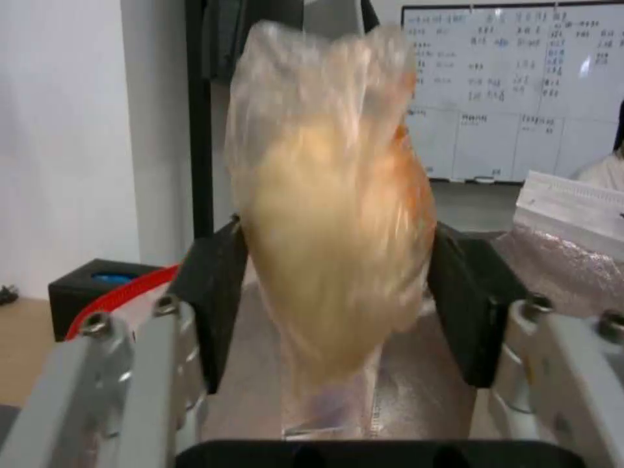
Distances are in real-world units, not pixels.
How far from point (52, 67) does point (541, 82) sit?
289.2 centimetres

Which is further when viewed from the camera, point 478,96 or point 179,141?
point 478,96

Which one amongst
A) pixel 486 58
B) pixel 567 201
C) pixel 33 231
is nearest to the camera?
pixel 567 201

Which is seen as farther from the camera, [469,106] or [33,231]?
[469,106]

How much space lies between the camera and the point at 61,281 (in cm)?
63.1

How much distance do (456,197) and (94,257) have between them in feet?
8.622

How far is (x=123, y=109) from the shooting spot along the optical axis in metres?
0.660

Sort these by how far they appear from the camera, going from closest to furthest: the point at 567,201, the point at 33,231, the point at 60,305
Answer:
the point at 567,201 < the point at 60,305 < the point at 33,231

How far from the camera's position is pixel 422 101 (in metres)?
2.467

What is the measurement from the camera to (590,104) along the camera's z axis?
7.699 feet

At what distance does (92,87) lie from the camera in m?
0.657

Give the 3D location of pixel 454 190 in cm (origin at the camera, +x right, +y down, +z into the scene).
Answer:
(120.8, -27.2, 267.4)

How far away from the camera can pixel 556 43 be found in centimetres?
228.1

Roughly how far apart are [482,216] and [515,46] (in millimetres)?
1010

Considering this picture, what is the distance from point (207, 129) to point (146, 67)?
16.0 centimetres

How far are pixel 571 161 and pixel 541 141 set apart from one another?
25.6 cm

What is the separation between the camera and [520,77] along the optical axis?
92.71 inches

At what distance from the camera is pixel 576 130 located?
7.877 ft

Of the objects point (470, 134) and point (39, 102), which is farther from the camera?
point (470, 134)

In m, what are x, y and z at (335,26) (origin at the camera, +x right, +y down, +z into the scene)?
(0.109, -0.725, 1.469)

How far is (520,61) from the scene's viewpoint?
2.333 m

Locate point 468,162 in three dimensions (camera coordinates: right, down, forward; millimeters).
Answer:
(1245, -422, 2501)

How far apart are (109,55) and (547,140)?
2898 mm
